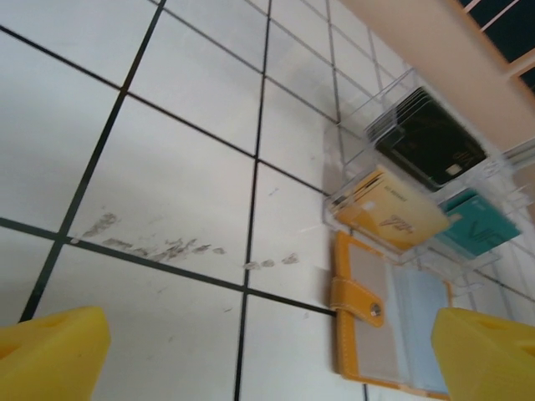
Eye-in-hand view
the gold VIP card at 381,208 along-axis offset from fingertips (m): 0.16
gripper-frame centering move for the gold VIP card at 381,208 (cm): right 9; down 5
